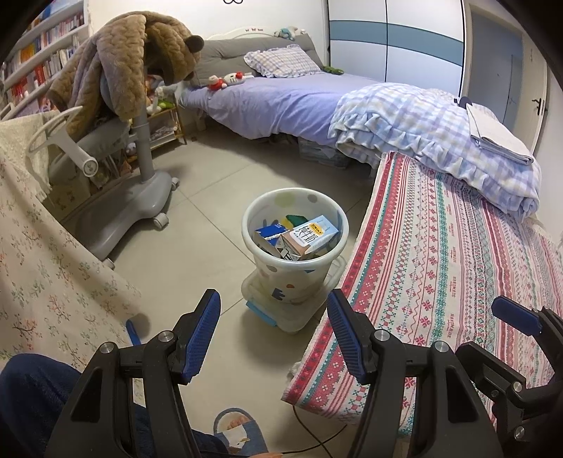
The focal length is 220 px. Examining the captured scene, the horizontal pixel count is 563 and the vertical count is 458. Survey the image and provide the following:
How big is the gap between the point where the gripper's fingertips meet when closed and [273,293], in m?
0.321

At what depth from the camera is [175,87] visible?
4.116 ft

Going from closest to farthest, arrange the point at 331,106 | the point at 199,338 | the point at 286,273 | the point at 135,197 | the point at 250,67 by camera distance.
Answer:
the point at 199,338 < the point at 286,273 < the point at 331,106 < the point at 135,197 < the point at 250,67

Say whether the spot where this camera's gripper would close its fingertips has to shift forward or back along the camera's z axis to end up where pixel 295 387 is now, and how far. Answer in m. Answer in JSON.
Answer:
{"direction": "forward", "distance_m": 0.069}

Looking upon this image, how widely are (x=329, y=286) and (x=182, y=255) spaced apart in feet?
1.723

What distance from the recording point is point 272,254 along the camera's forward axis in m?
0.369

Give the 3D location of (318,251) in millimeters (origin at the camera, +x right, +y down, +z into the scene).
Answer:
(71, 24, 346)

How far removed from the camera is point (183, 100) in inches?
52.79

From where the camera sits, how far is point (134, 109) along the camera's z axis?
1.722ft

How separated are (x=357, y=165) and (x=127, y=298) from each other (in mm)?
1184

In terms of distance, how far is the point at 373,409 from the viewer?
4.0cm

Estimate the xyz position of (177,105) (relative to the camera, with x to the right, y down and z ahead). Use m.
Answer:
(-0.770, -1.035, 1.342)

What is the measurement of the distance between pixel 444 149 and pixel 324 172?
68.1 cm

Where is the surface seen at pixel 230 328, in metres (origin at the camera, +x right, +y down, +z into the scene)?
(-0.123, 0.250, 0.548)

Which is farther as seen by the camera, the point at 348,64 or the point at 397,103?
the point at 348,64

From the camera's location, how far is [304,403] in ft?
0.615

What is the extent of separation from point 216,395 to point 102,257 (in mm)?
687

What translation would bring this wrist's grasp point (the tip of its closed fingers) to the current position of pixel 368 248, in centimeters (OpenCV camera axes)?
(14.3, -1.7, 17.7)

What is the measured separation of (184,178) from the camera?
3.580 feet

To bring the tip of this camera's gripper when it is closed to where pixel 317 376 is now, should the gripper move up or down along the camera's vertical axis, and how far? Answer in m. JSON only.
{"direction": "down", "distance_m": 0.123}

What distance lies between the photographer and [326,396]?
188 mm

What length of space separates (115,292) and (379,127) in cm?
83.3

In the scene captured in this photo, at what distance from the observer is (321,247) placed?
1.156 ft

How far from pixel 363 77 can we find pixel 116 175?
7.857ft

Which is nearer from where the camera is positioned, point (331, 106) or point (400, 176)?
point (400, 176)

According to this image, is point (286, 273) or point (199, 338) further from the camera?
point (286, 273)

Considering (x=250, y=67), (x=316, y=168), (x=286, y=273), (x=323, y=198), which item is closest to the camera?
(x=286, y=273)
